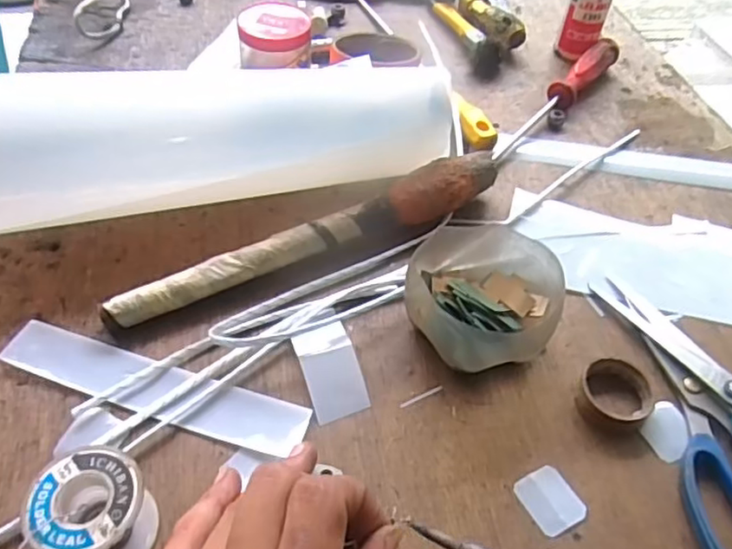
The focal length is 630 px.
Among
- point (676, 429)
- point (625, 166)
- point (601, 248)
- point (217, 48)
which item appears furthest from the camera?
point (217, 48)

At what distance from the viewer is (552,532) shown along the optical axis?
329 millimetres

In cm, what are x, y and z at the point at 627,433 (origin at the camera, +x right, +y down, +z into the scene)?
(15.2, 9.2, 36.7)

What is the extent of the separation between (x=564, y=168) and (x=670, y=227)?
0.094m

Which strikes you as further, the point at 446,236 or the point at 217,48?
the point at 217,48

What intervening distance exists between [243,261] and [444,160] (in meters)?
0.165

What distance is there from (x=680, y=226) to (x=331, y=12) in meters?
0.413

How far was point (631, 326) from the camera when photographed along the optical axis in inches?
16.32

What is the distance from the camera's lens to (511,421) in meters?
0.370

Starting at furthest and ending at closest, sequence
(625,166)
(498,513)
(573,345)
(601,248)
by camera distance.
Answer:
(625,166) → (601,248) → (573,345) → (498,513)

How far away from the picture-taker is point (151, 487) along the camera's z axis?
0.331 meters

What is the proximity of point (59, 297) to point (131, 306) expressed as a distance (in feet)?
0.201

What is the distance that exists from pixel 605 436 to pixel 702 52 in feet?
7.383

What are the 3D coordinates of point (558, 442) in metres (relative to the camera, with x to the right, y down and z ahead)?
(0.110, 0.095, 0.363)

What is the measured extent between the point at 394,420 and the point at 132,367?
15.6 centimetres

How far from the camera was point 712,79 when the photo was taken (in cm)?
201.2

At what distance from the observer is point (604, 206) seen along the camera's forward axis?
19.57 inches

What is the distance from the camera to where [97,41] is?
24.07 inches

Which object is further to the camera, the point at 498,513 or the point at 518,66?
the point at 518,66

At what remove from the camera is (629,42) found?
2.240 ft

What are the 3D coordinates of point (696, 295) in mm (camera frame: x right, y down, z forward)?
(233, 15, 440)

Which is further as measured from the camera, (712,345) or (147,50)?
(147,50)

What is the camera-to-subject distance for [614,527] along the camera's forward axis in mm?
334
